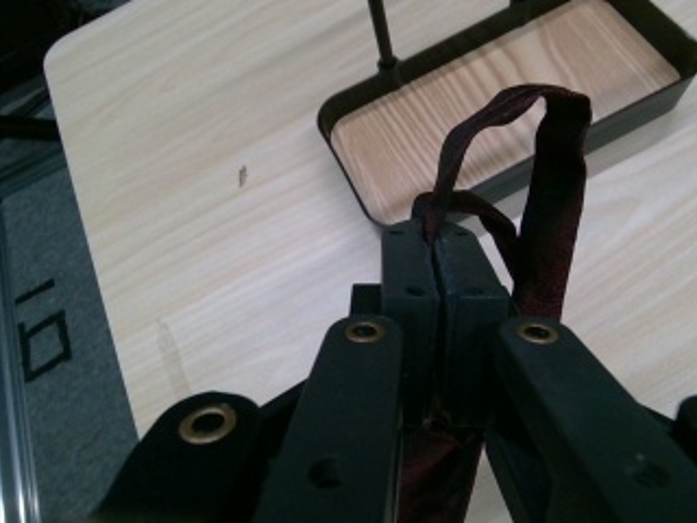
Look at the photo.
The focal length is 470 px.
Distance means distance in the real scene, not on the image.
Question: Next, the distance between the spot at <301, 260> and the spot at <349, 349>.
Answer: 211 millimeters

Question: Is the spot at <401, 295> nearer the camera than the spot at <301, 260> is?
Answer: yes

Question: Which is farther out, the spot at <349, 349> or the spot at <29, 238>?
Answer: the spot at <29, 238>

Question: Straight-line distance, the spot at <401, 295> to the spot at <53, 456>?
Answer: 1154 millimeters

Question: Tell me the distance between the camera and the spot at <53, 456>.
Answer: 997 millimeters

Question: How far from the camera would you say the spot at <380, 192> is?
Answer: 274 millimeters

Question: is the spot at <401, 216> further away than 190 millimeters from cam
Answer: yes

